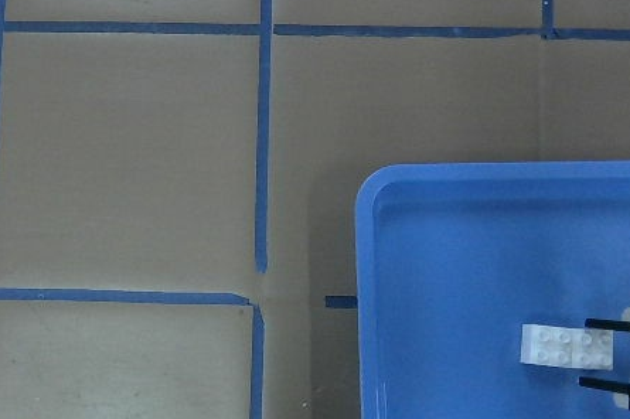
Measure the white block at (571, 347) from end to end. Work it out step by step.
True size ~ 7.0 cm
Edges: (522, 344), (612, 350)
Size in the image = sqrt((612 - 522)**2 + (350 - 344)**2) = 90 px
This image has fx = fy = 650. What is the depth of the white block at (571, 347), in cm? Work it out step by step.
Depth = focal length * true size / size in the image = 650 * 7.0 / 90 = 50.6 cm
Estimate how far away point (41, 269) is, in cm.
57.1
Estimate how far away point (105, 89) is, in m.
0.584
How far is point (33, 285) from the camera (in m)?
0.570
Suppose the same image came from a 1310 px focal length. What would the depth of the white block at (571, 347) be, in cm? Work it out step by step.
Depth = focal length * true size / size in the image = 1310 * 7.0 / 90 = 101.9 cm
